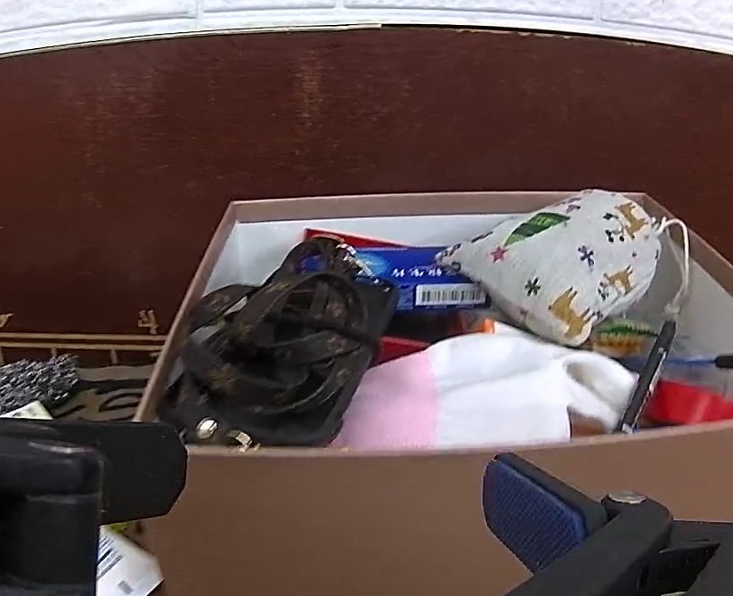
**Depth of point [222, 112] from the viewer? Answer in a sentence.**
That's 433 mm.

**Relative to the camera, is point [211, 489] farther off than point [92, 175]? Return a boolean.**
False

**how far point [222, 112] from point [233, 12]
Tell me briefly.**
Just about 76 mm.

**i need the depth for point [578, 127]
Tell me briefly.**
Maybe 447 mm.

